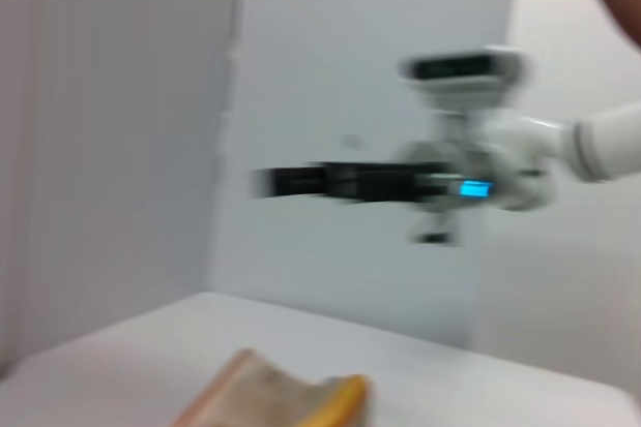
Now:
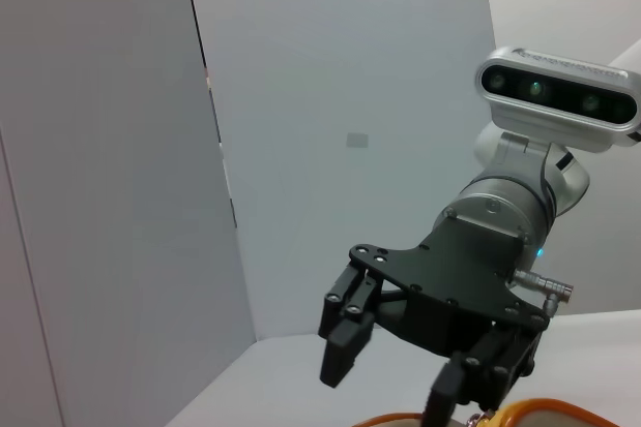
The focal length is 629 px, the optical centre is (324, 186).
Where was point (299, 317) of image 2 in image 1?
[250, 282]
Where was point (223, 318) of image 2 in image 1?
[181, 259]
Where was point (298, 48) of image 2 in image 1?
[328, 40]
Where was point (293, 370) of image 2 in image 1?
[230, 323]
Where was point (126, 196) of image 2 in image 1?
[133, 118]
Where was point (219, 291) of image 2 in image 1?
[186, 233]
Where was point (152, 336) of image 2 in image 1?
[115, 249]
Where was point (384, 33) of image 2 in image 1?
[409, 51]
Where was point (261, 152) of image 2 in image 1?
[265, 122]
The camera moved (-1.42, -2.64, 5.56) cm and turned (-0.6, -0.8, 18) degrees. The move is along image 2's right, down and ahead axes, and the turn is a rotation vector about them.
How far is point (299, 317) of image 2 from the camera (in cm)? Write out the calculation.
Match in image 1: (250, 282)
Lens distortion: small
Without the rotation = (250, 282) rotated by (0.6, 0.8, -18) degrees = (291, 292)
Disparity in y = 292 - 317 = -25 px
Pixels from centre = 292 - 186 = 106 px
Depth = (focal length * move down - pixels from centre * move ahead) / disparity = (629 * (-2.64) - 106 * 5.56) / (-25) = (-1660.56 - 589.36) / (-25) = -2249.92 / (-25) = 90.0 cm
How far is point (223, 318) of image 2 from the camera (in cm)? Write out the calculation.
Match in image 1: (181, 259)
Lens distortion: small
Without the rotation = (181, 259) rotated by (0.6, 0.8, -18) degrees = (219, 291)
Disparity in y = 291 - 318 = -27 px
Pixels from centre = 291 - 186 = 105 px
Depth = (focal length * move down - pixels from centre * move ahead) / disparity = (629 * (-2.64) - 105 * 5.56) / (-27) = (-1660.56 - 583.8) / (-27) = -2244.36 / (-27) = 83.1 cm
